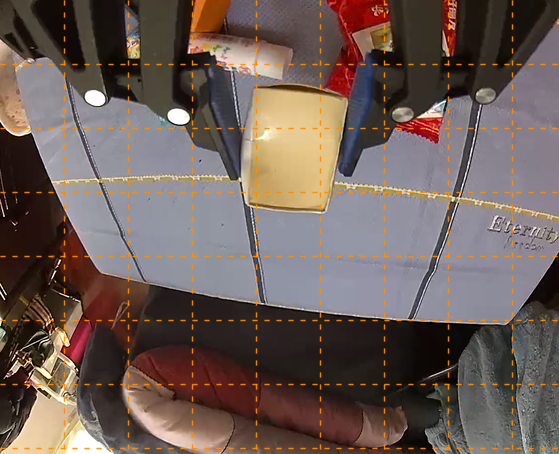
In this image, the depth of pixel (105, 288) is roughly 1470 mm.
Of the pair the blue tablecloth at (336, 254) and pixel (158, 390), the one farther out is pixel (158, 390).
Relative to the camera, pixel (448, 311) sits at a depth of 260 mm.
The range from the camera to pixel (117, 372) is 361 mm.
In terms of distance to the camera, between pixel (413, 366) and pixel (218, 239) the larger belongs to pixel (413, 366).
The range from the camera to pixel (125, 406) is 312 mm.
